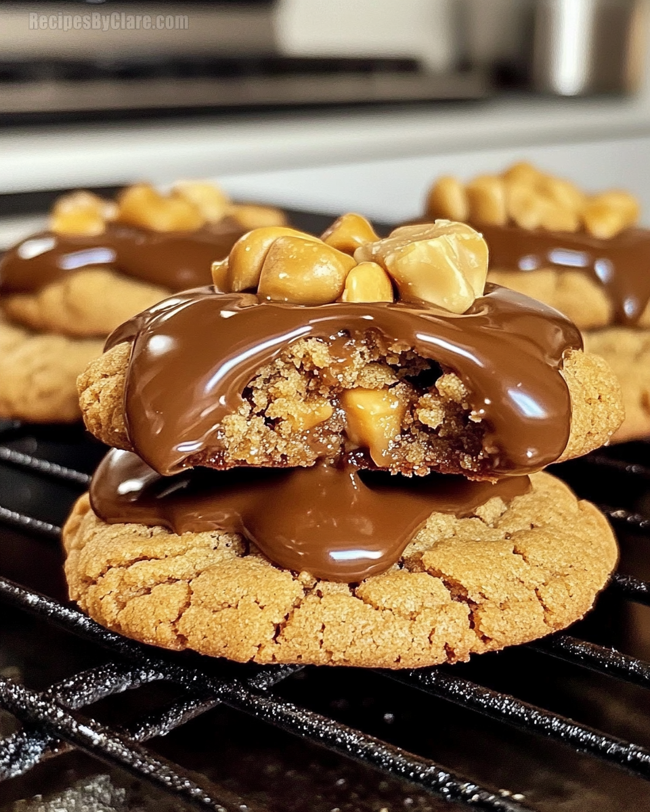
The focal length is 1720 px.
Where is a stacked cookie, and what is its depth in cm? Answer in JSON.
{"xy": [344, 458], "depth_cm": 24.5}
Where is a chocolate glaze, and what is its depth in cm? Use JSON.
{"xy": [252, 333], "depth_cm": 23.1}
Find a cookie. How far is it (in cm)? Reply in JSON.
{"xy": [352, 620], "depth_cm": 23.1}
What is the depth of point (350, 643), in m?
0.229
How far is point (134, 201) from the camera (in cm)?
34.8
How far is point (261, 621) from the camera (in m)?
0.230
